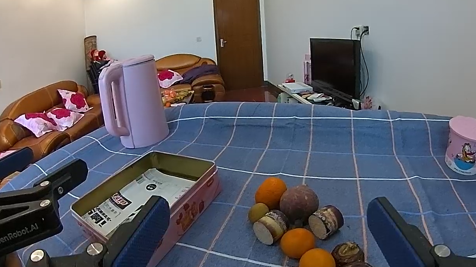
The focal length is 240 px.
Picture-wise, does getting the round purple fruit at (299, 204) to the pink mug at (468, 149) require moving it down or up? up
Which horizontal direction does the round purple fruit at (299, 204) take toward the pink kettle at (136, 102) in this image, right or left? left
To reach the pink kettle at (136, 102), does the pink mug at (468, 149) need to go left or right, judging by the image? left
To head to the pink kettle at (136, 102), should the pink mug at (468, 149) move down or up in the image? up
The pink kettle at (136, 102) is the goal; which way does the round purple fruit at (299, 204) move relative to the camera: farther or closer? farther
